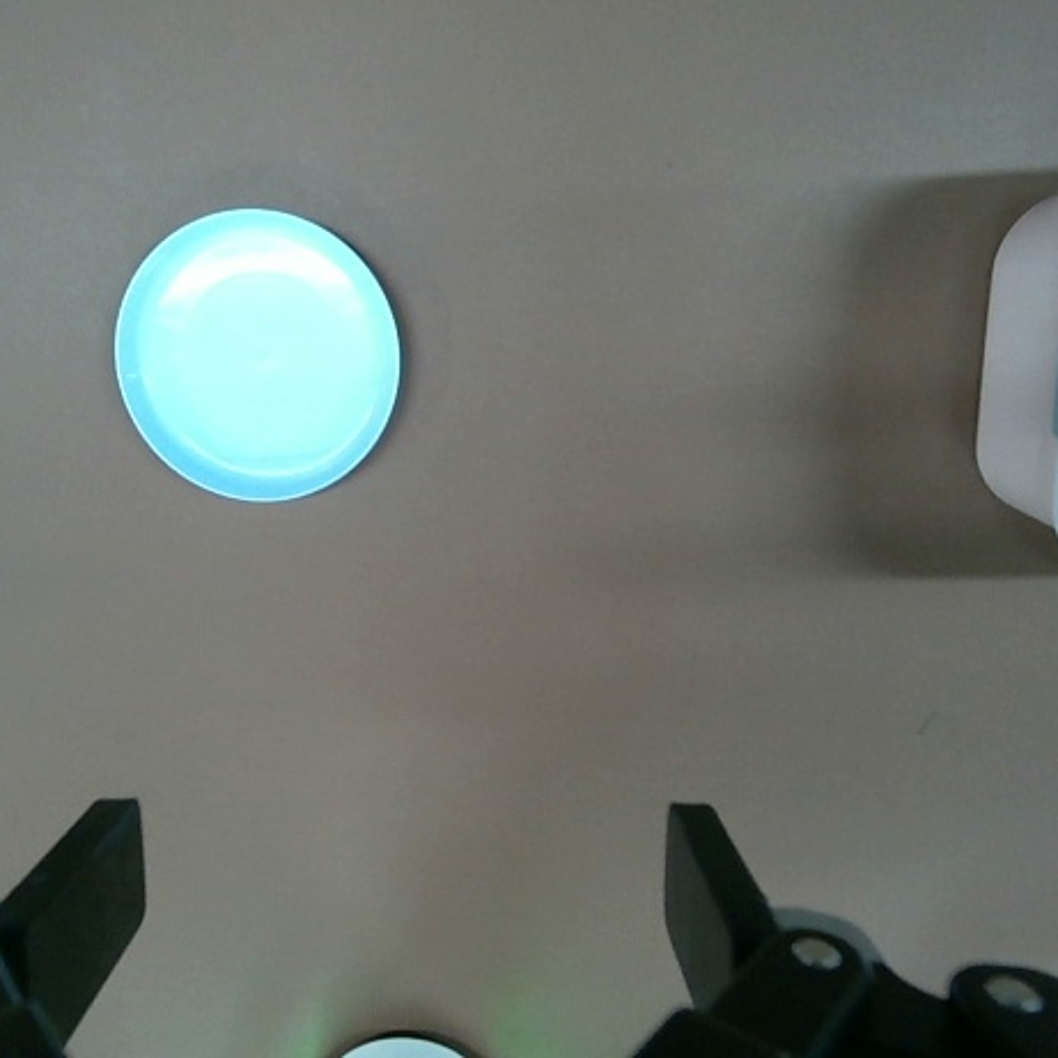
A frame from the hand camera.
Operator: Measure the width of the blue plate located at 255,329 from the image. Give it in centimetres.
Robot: 18.4 cm
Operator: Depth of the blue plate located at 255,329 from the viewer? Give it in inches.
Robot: 22.7 in
